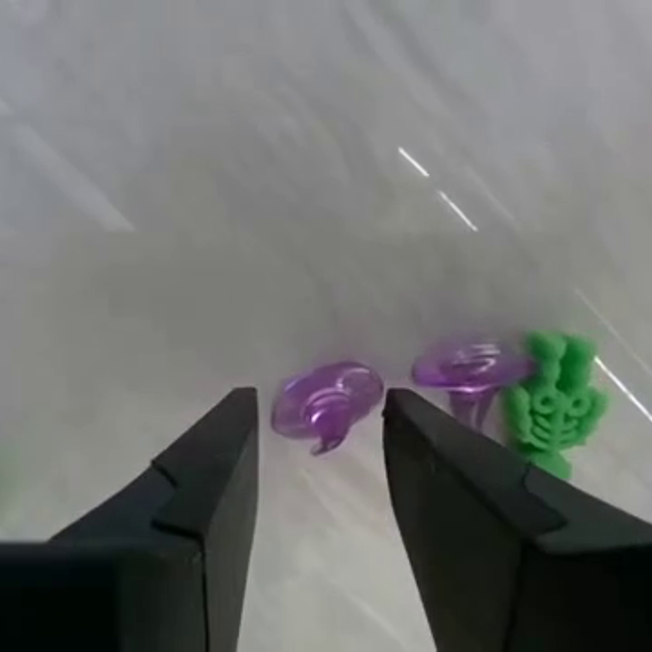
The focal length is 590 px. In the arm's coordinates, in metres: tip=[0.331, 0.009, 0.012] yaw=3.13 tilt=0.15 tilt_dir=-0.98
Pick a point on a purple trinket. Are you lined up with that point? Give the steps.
Purple trinket: pixel (326, 402)
Where the gripper would land: (336, 395)
Gap right in the picture ≈ -0.002 m
Gap up in the picture ≈ -0.002 m
Picture right, in the arm's axes = (cos(yaw), sin(yaw)) = (cos(3.13), sin(3.13)) = (-1.000, 0.012)
Picture up, in the arm's axes = (-sin(yaw), cos(yaw)) = (-0.012, -1.000)
Move = gap right · picture right + gap up · picture up = -0.002 · (-1.000, 0.012) + (-0.002) · (-0.012, -1.000) = (0.002, 0.002) m
Target = tip + move = (0.331, 0.009) + (0.002, 0.002) = (0.333, 0.011) m
Distance to move = √(0.002² + 0.002²) = 0.003 m
Lined up (within 0.02 m)? 0.003 < 0.02, so yes
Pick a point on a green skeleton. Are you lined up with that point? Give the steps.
Green skeleton: pixel (555, 406)
Where the gripper would land: (336, 395)
Gap right in the picture ≈ 0.042 m
Gap up in the picture ≈ 0.000 m
Picture right, in the arm's axes = (cos(yaw), sin(yaw)) = (cos(3.13), sin(3.13)) = (-1.000, 0.012)
Picture up, in the arm's axes = (-sin(yaw), cos(yaw)) = (-0.012, -1.000)
Move = gap right · picture right + gap up · picture up = 0.042 · (-1.000, 0.012) + 0.000 · (-0.012, -1.000) = (-0.042, 0.001) m
Target = tip + move = (0.331, 0.009) + (-0.042, 0.001) = (0.289, 0.010) m
Distance to move = √((-0.042)² + 0.001²) = 0.042 m
Lined up (within 0.02 m)? 0.042 ≥ 0.02, so no
